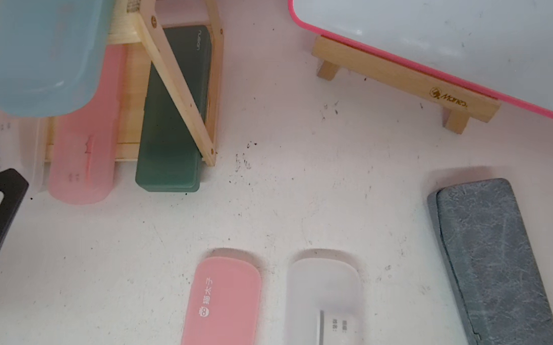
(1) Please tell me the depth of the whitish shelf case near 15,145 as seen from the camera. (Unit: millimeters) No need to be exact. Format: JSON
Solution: {"answer_mm": 391}
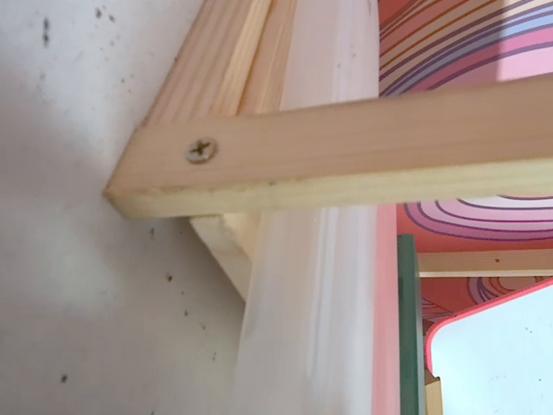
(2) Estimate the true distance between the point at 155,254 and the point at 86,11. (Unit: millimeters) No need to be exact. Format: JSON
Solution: {"answer_mm": 52}
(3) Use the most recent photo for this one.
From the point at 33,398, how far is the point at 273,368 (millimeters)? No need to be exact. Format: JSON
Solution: {"answer_mm": 40}
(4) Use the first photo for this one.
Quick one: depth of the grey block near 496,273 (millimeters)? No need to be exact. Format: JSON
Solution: {"answer_mm": 337}
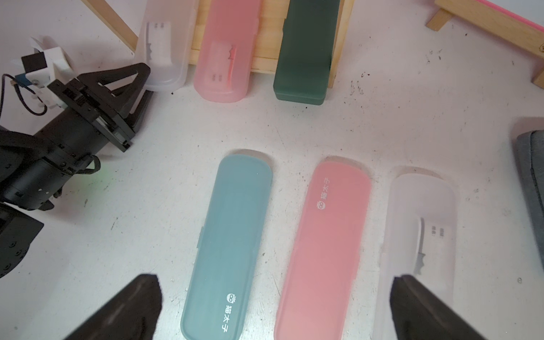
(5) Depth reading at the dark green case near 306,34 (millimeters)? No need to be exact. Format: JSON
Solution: {"answer_mm": 314}
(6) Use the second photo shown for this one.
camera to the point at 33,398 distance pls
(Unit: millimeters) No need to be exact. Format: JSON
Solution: {"answer_mm": 77}
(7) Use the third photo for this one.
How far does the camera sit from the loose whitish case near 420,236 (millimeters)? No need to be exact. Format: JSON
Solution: {"answer_mm": 290}
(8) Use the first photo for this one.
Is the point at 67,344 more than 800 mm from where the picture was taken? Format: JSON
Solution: {"answer": false}
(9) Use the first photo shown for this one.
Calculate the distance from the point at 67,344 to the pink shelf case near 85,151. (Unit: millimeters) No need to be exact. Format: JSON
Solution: {"answer_mm": 210}
